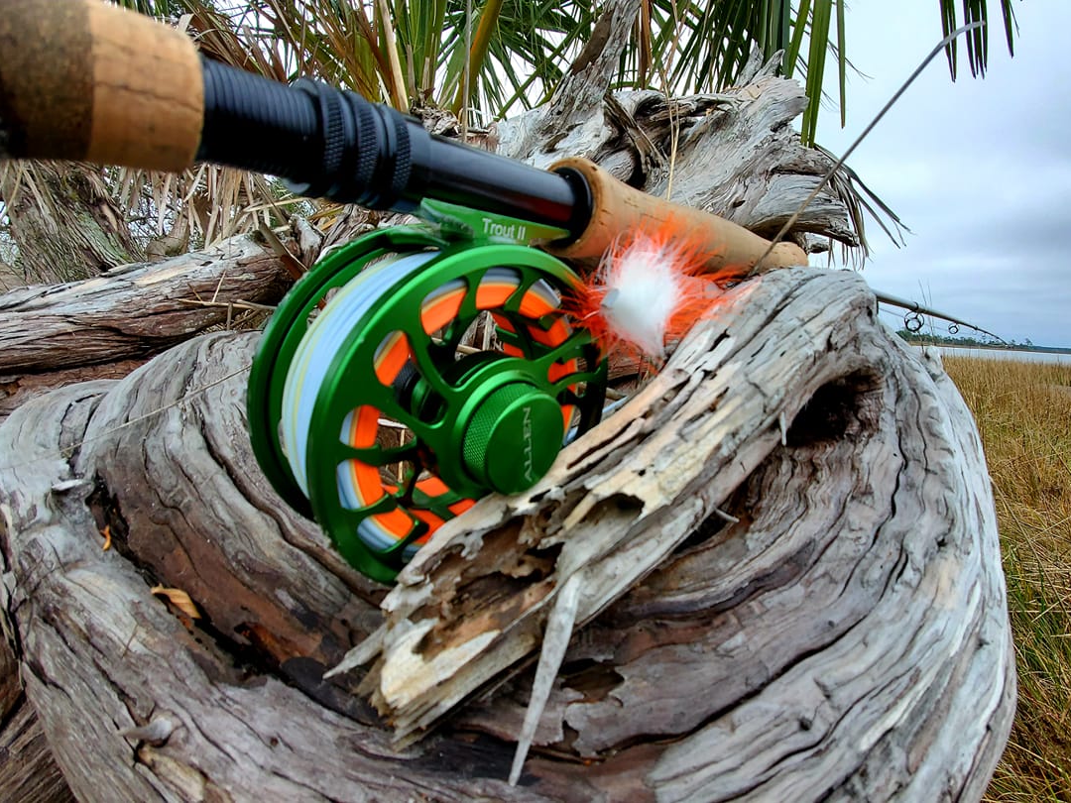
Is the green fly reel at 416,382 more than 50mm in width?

yep

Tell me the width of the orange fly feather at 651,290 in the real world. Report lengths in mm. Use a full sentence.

The orange fly feather at 651,290 measures 37mm across.

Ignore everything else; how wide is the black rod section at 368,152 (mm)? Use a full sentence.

Measured across, the black rod section at 368,152 comes to 22mm.

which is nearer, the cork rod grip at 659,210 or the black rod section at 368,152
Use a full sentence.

Comparing the cork rod grip at 659,210 with the black rod section at 368,152, the nearer to the camera is the black rod section.

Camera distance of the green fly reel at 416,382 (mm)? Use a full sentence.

The green fly reel at 416,382 has a depth from the camera of 218mm.

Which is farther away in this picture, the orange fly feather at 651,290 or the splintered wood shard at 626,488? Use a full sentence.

Comparing how far the orange fly feather at 651,290 and the splintered wood shard at 626,488 are from the camera, the farther is the orange fly feather.

